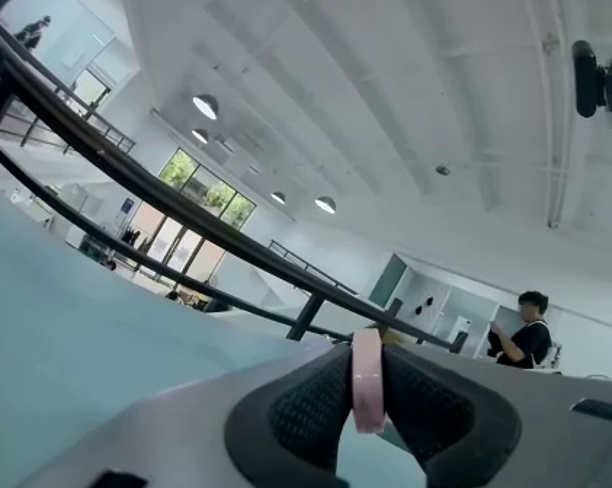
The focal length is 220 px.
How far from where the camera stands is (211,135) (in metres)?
6.362

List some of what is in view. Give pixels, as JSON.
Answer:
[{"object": "pink tape measure", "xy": [367, 378]}]

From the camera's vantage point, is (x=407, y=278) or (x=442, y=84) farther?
(x=407, y=278)

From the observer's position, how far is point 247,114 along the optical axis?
539.0 cm

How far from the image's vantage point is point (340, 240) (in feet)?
20.269

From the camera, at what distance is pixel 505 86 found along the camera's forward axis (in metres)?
1.406

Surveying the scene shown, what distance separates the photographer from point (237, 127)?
20.402 ft

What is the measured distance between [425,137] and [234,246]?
3596 mm

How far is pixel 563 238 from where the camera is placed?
1954 millimetres

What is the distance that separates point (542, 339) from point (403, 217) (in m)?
4.200

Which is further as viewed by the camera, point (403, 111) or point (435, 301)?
point (435, 301)

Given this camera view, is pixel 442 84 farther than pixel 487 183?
No

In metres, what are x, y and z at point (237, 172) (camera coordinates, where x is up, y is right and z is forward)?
(2.173, -2.144, 6.709)

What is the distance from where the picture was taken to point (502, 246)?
2.812 metres

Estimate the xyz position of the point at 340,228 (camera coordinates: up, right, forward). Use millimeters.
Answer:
(446, 998, 6340)

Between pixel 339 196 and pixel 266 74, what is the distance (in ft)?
13.699

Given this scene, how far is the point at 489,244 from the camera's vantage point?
302.1 cm

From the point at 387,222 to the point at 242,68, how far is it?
4.816 metres
